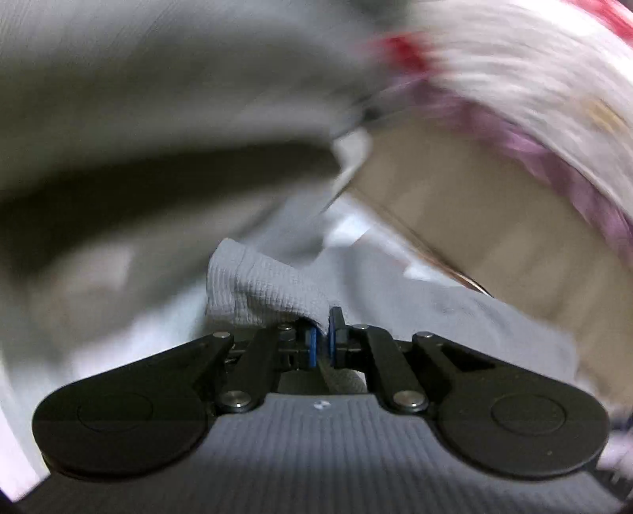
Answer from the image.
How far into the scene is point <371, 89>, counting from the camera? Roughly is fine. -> I'd say 22 cm.
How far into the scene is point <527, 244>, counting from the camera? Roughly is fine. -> I'd say 33 cm.
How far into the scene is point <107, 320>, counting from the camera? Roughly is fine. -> I'd say 16 cm.
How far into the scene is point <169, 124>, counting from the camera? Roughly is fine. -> I'd say 12 cm.
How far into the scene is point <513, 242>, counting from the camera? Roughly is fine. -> I'd say 34 cm.
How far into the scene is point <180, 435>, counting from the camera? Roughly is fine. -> I'd say 5 cm.
